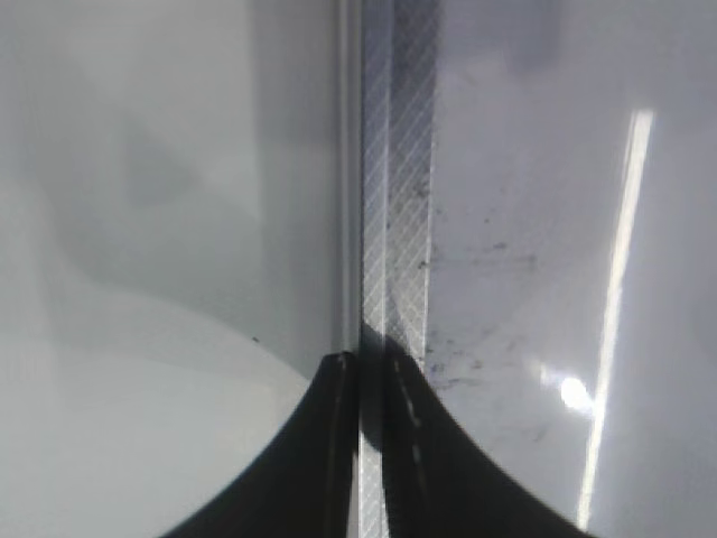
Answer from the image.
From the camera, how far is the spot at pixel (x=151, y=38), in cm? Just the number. 10.7
